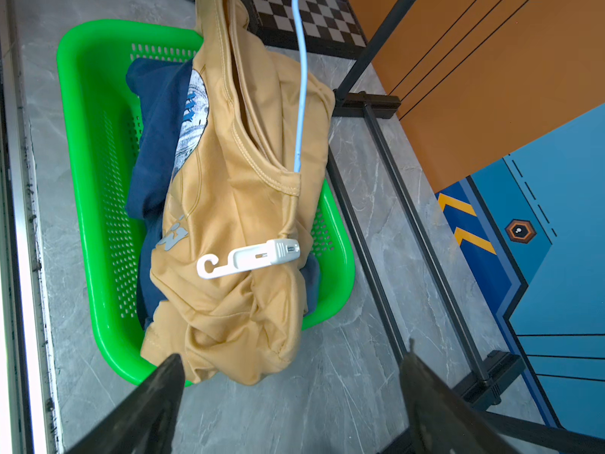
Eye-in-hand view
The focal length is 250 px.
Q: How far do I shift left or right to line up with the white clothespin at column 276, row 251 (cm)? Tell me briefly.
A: Approximately 1.2 centimetres left.
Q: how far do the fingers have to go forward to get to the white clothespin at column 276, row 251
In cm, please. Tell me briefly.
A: About 7.3 centimetres, forward only.
